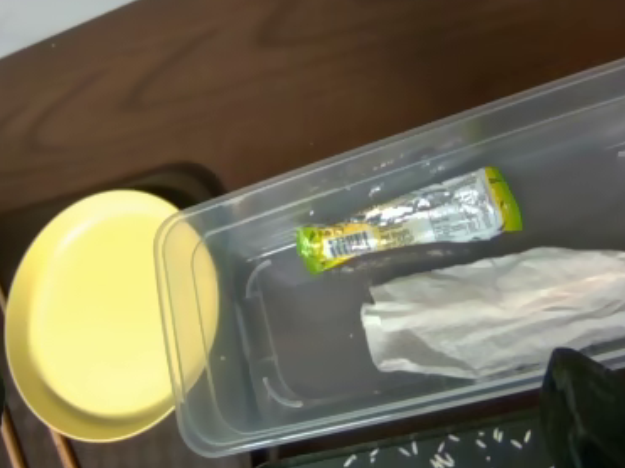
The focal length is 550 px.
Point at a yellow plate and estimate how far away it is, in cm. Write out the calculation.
Location: (85, 337)
Opposite edges: (88, 440), (92, 195)
Size in the image = sqrt((92 - 88)^2 + (440 - 195)^2) = 245 px
True size: about 18.5 cm
Depth = focal length * true size / size in the image = 550 * 18.5 / 245 = 41.5 cm
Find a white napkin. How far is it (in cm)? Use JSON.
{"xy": [474, 320], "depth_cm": 32.0}
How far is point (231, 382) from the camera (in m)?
0.344
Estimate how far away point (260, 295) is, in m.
0.391
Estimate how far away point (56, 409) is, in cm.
41.4
